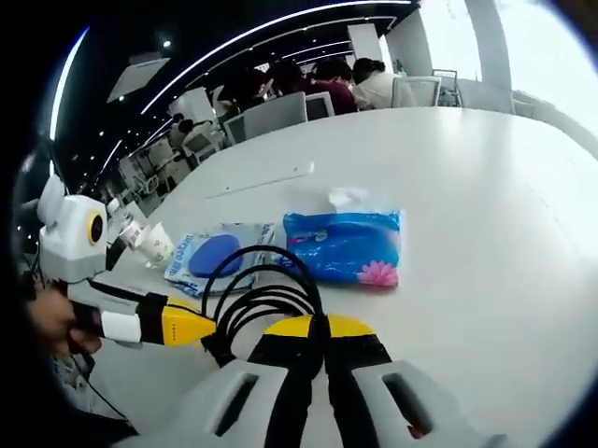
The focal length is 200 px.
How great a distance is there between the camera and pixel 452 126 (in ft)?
1.58

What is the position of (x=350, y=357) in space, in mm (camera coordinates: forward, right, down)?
(66, 15, 53)

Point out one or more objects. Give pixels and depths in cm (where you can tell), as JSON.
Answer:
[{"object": "blue tissue pack", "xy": [345, 246], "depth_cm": 19.8}, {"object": "white paper cup", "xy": [156, 245], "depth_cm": 27.7}, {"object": "black cable", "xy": [262, 294]}, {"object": "table", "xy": [486, 187]}, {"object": "thin white strip", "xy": [262, 183], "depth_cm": 46.1}]

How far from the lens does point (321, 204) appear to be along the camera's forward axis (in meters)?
0.32

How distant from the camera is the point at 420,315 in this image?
0.15 m

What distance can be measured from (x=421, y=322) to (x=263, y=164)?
565mm

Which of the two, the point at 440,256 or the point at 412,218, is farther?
the point at 412,218

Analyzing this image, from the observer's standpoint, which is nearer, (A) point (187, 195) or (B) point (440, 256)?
(B) point (440, 256)

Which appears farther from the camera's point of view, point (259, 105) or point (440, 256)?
point (259, 105)

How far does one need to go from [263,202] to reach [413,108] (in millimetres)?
869

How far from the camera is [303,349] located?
0.07 metres

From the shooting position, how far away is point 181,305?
141 mm

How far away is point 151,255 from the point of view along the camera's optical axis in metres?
0.28

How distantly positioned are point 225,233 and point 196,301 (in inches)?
4.92

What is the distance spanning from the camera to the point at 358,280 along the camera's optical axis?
0.612ft

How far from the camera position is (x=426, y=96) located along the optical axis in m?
0.95

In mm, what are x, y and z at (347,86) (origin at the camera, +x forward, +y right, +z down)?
(1043, 215, -933)

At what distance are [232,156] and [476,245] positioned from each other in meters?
0.96
